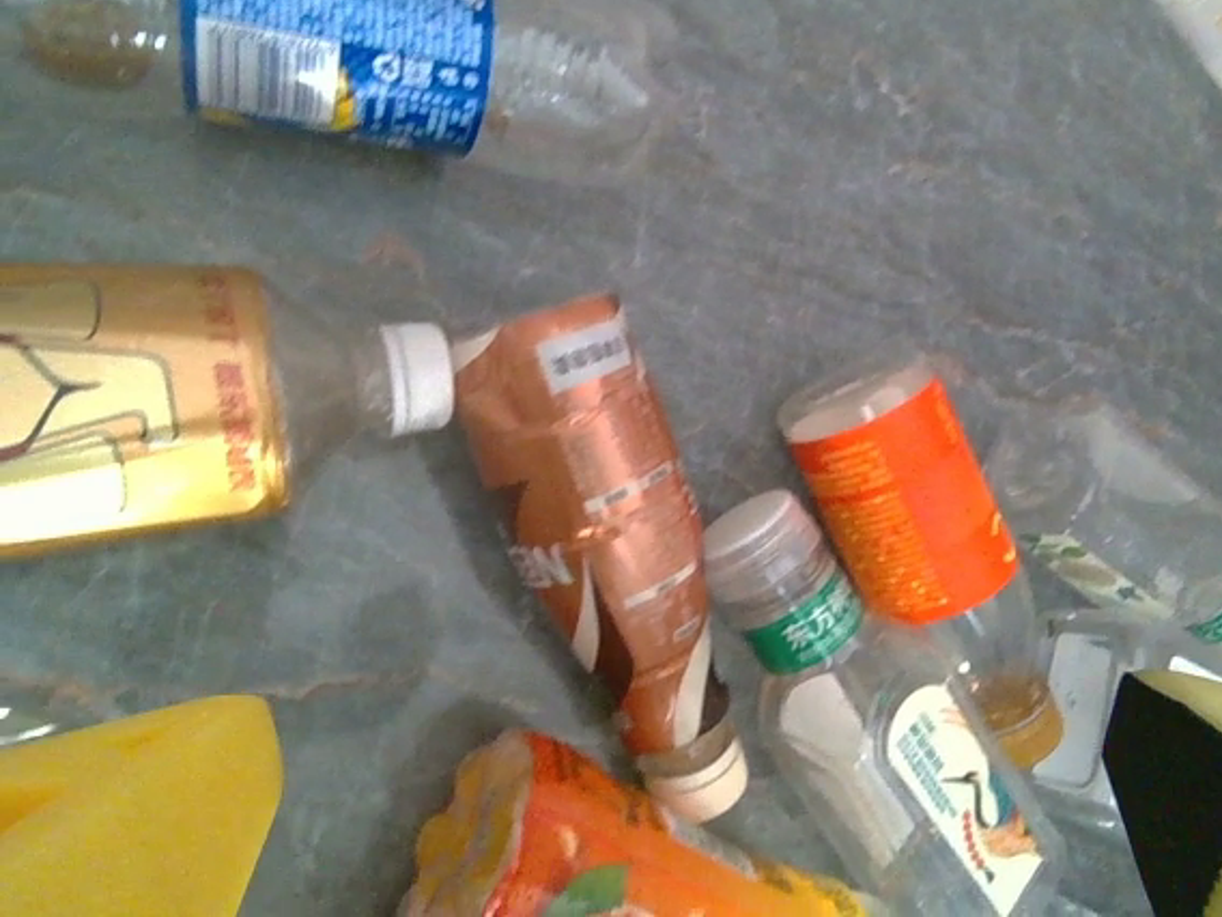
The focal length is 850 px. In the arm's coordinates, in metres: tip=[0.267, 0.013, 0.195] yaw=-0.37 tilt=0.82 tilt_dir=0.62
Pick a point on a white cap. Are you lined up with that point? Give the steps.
White cap: at (418, 347)
Spot straight below the gripper: (382, 633)
Offset right in the image ≈ -0.004 m
Offset up in the image ≈ 0.076 m
Image right, in the arm's axes = (cos(yaw), sin(yaw)) = (cos(-0.37), sin(-0.37)) = (0.932, -0.362)
Image up, in the arm's axes = (-sin(yaw), cos(yaw)) = (0.362, 0.932)
Move = offset right * image right + offset up * image up = -0.004 * (0.932, -0.362) + 0.076 * (0.362, 0.932) = (0.024, 0.072) m
Target = tip + move = (0.267, 0.013) + (0.024, 0.072) = (0.291, 0.085) m
Length of the move = sqrt(0.024^2 + 0.072^2) = 0.076 m
Lined up (within 0.02 m)? 0.076 >= 0.02, so no
